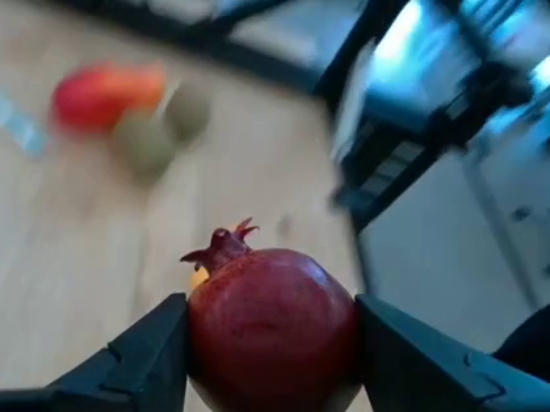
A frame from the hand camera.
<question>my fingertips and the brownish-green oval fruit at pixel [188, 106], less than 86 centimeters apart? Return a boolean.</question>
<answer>true</answer>
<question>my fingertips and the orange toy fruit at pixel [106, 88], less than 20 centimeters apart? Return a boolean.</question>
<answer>false</answer>
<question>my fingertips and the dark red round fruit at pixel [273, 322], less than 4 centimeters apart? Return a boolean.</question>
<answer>true</answer>
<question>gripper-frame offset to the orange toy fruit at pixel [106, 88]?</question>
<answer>left: 13.5 centimeters, up: 4.9 centimeters and forward: 33.7 centimeters</answer>
